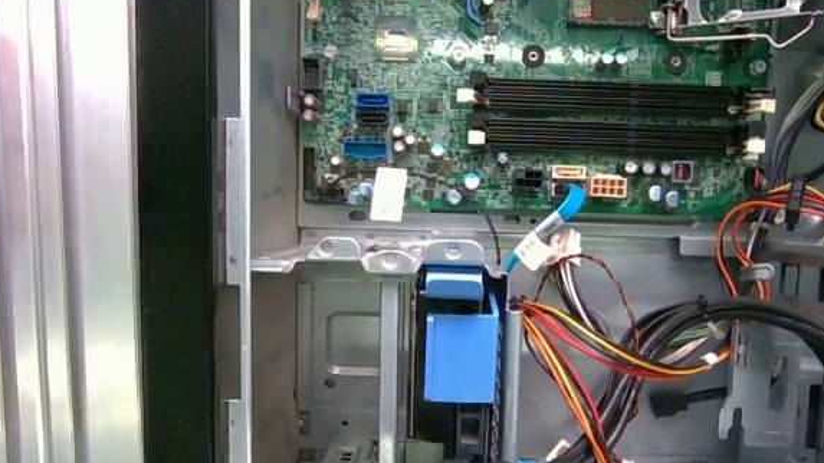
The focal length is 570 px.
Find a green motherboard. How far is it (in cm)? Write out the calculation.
Pixel: (486, 58)
Edge pixels: (304, 66), (767, 66)
Apparent size = 767 − 304 = 463 px
Real size ≈ 24.0 cm
Depth = focal length × real size / apparent size = 570 × 24.0 / 463 = 29.5 cm
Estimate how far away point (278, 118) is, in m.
0.262
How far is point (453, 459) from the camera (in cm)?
16.3
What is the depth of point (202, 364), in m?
0.149
